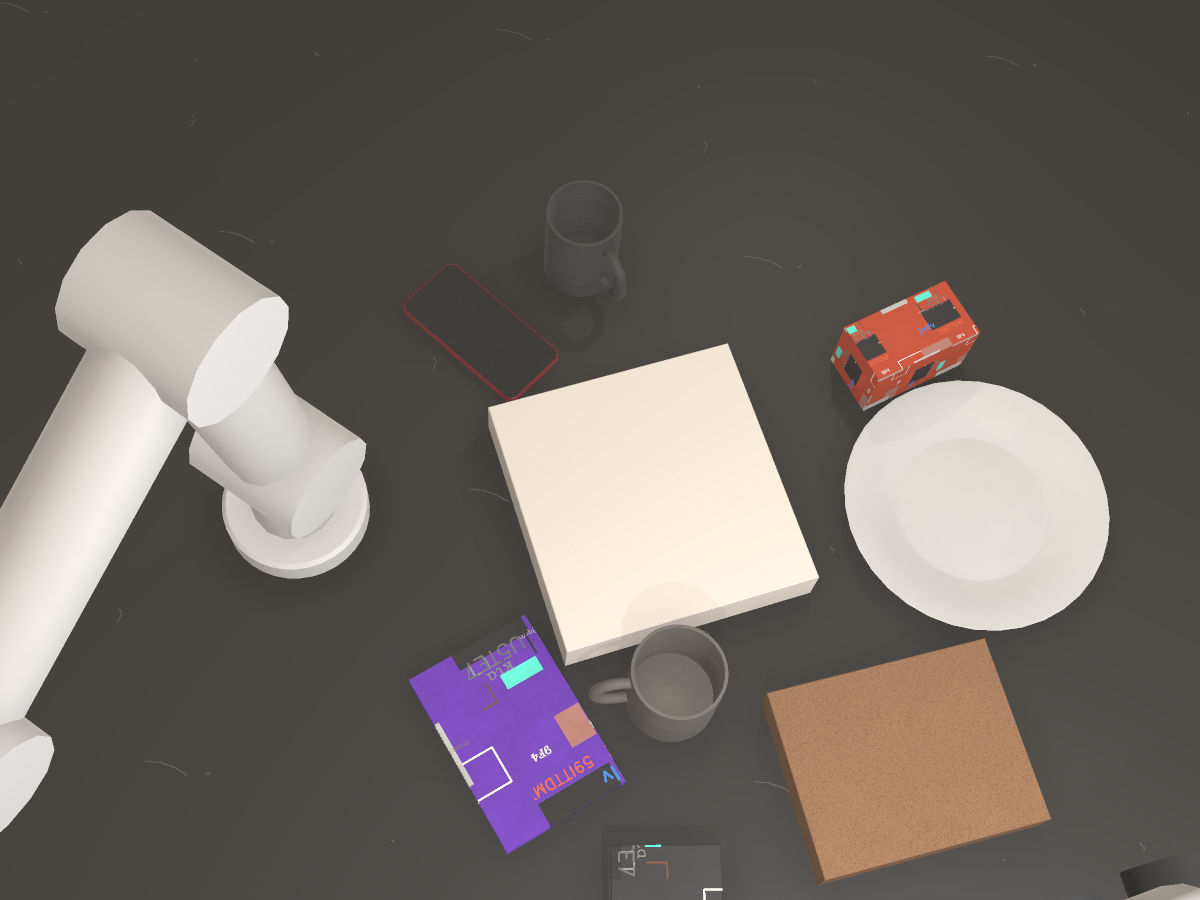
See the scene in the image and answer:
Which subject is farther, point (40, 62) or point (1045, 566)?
point (40, 62)

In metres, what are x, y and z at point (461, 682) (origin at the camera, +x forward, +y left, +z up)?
(1.439, 0.128, -0.215)

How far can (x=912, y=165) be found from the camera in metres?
1.703

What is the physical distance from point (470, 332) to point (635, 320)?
0.171m

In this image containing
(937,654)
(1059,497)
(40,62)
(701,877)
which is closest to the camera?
(701,877)

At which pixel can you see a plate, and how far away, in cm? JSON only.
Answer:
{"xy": [976, 505], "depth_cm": 154.5}

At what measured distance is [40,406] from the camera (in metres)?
1.534

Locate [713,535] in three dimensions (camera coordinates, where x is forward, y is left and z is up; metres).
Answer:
(1.469, -0.107, -0.081)

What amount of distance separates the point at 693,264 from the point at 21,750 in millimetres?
859

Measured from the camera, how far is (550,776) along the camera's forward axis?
141.0cm

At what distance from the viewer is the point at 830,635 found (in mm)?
1488

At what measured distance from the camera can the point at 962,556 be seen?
152.3 cm

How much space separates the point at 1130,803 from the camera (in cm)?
144.1

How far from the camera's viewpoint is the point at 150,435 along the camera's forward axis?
103.9cm

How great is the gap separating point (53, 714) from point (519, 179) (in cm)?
71.8

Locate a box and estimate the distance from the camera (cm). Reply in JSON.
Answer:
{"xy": [903, 760], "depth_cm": 140.8}

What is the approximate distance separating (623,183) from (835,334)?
282 mm

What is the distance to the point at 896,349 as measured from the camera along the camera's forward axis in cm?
152.8

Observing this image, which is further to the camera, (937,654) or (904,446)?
(904,446)
